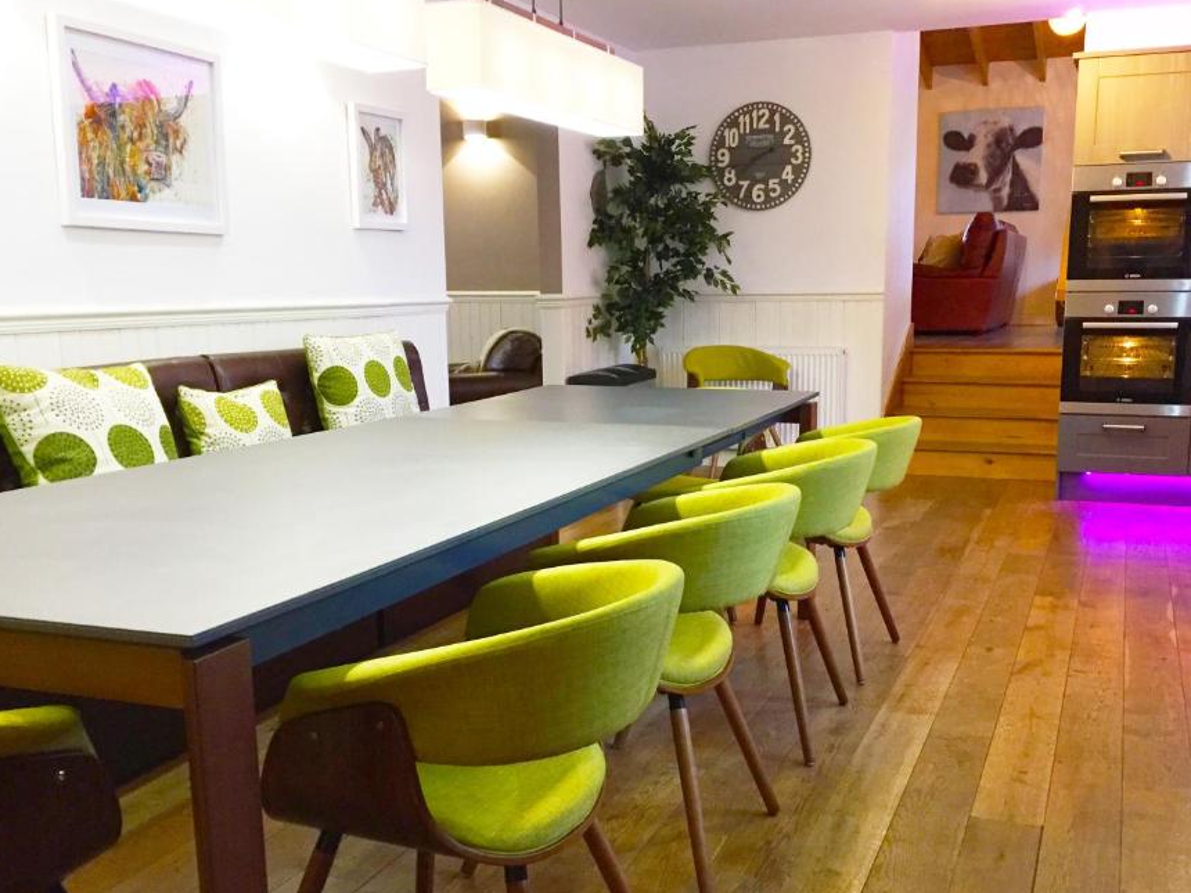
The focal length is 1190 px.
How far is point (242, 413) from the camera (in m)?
3.764
